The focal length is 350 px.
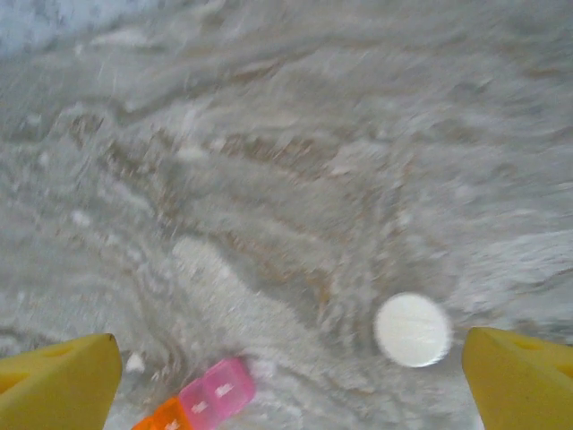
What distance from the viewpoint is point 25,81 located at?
0.493 meters

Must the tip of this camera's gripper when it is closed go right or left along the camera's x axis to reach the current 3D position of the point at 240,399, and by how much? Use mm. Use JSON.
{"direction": "left", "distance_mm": 40}

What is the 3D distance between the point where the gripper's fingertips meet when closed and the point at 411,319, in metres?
0.131

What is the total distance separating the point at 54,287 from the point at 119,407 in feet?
0.515

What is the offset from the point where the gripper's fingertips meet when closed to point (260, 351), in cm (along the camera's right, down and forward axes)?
(-2.5, 8.5, 21.4)

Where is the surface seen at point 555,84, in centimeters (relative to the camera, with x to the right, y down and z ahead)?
(22.1, -10.8, 28.6)

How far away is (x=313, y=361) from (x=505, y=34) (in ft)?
1.087

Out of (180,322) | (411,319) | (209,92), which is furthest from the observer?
(209,92)

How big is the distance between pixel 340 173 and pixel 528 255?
163 mm

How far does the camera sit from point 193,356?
12.76 inches

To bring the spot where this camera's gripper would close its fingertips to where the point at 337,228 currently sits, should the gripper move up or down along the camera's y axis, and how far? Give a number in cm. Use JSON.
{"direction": "up", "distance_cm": 2.3}

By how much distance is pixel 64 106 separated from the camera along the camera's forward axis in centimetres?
45.7

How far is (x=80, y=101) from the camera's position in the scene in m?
0.450

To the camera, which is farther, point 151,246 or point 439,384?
point 151,246

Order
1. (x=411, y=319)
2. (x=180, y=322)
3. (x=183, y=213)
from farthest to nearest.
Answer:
(x=183, y=213), (x=180, y=322), (x=411, y=319)

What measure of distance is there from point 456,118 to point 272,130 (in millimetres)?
170

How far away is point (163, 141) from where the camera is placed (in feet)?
1.292

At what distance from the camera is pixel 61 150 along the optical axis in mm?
439

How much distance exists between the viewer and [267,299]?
31.6 cm

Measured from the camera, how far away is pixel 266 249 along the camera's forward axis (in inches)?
12.90

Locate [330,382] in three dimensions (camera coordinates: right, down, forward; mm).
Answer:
(35, 136, 284)

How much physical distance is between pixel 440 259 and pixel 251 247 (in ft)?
0.544

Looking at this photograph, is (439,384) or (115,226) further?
(115,226)

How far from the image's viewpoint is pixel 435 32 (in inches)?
12.89

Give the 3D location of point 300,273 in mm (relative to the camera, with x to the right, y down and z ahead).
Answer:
(11, 52, 313)

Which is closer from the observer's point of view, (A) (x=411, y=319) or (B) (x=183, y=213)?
(A) (x=411, y=319)

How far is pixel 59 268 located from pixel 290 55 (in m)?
0.352
